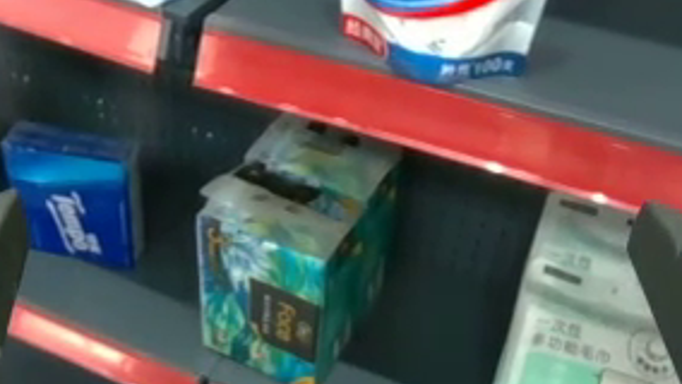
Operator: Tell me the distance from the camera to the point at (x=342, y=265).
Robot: 71.3 centimetres
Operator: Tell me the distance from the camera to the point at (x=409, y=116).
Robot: 51.4 centimetres
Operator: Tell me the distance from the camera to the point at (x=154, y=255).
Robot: 90.1 centimetres
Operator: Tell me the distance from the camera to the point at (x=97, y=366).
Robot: 79.5 centimetres
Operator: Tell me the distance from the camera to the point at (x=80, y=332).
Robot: 79.6 centimetres
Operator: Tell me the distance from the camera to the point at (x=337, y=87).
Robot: 52.5 centimetres
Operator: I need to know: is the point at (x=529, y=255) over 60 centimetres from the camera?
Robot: yes
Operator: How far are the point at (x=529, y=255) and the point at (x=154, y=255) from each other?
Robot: 41.4 centimetres
